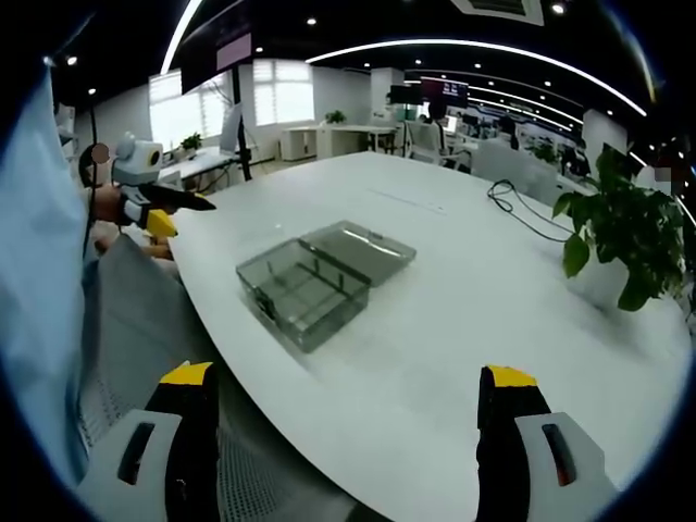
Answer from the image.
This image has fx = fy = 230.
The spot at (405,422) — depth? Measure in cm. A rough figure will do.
I'd say 18 cm.
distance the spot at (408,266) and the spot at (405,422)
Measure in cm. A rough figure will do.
About 25 cm, straight-line.
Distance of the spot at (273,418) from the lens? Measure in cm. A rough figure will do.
It's about 18 cm away.
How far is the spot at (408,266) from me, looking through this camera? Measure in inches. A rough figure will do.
15 in, roughly.
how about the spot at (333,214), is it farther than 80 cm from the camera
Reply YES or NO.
NO
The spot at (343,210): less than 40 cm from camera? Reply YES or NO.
NO
